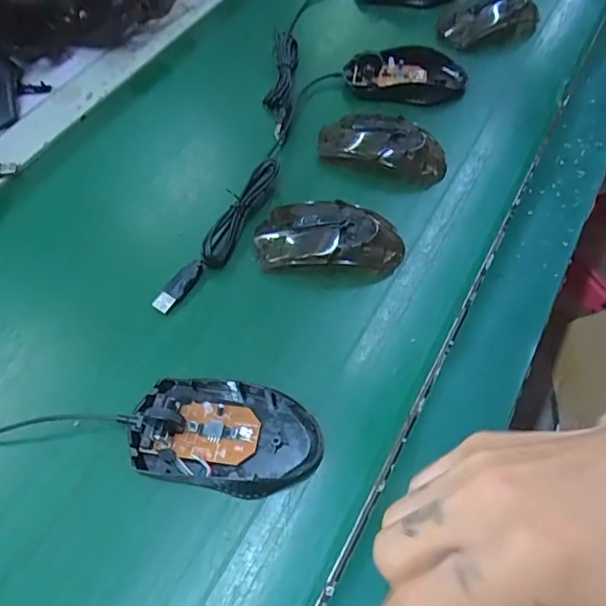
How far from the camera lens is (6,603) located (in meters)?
0.275

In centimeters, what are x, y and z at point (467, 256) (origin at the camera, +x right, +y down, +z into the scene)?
(12.5, -3.5, 39.0)

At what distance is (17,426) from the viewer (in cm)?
32.6

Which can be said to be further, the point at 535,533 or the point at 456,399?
the point at 456,399

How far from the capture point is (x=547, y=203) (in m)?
0.408

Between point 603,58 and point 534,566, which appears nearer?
point 534,566

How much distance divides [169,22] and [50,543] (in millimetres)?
538

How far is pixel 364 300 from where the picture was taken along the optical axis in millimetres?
373

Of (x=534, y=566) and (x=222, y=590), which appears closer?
(x=534, y=566)

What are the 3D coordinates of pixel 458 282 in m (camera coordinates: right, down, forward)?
(0.114, -0.015, 0.377)

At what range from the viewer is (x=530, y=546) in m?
0.163

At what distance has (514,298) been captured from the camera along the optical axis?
0.367m

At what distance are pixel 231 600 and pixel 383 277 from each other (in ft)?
0.749

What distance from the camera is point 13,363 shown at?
1.169 feet

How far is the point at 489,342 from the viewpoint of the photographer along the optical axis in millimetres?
353

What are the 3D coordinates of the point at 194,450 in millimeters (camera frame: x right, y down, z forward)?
(-65, 89, 308)

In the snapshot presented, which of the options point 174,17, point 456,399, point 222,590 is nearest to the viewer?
point 222,590

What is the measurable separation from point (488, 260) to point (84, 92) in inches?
16.63

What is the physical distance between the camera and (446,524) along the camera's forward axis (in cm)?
18.5

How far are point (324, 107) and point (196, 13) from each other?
23.3cm

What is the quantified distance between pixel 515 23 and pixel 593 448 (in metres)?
0.492

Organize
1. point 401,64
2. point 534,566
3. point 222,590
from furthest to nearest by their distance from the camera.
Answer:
point 401,64 > point 222,590 > point 534,566

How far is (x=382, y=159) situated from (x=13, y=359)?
31.4 centimetres
